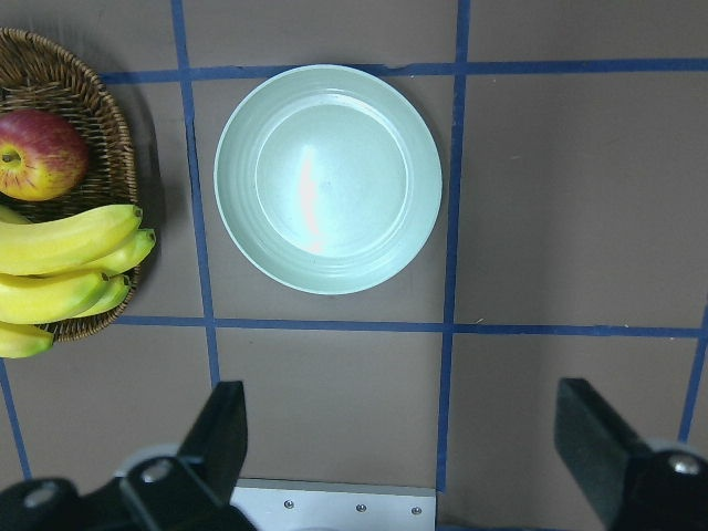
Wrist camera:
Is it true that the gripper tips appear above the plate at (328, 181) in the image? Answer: no
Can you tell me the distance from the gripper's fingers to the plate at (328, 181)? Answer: 32.9 centimeters
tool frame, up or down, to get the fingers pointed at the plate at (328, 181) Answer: up
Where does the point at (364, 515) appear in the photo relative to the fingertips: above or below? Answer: below
